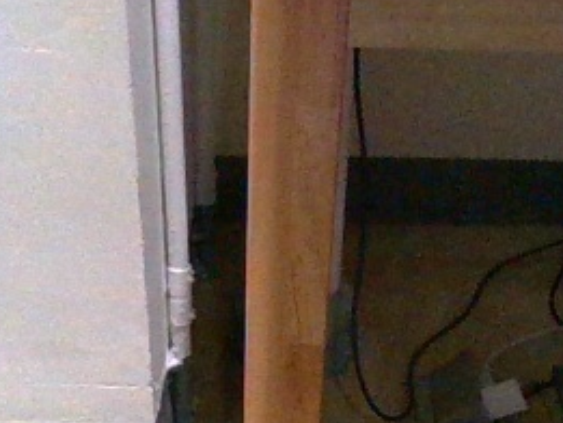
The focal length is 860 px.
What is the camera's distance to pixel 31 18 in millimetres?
648

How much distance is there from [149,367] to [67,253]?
0.129 metres

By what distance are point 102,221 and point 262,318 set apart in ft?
1.097

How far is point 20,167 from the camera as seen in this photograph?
69.2cm

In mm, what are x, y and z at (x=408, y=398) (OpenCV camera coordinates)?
(162, 238, 1078)

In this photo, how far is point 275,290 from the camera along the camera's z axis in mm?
405

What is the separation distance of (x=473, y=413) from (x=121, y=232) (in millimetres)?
547

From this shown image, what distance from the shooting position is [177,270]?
79.4cm

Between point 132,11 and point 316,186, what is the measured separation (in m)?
0.330

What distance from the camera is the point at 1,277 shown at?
729 millimetres

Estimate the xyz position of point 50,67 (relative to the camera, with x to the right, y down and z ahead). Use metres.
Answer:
(-0.172, -0.105, 0.663)

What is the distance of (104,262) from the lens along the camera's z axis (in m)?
0.730

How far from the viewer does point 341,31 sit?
0.355 m

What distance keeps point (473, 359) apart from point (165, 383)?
20.23 inches

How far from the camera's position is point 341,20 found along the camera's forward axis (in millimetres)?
352

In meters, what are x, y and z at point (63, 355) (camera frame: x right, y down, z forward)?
(-0.194, 0.128, 0.759)

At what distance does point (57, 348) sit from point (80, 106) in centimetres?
22.0

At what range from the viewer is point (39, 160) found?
2.269ft
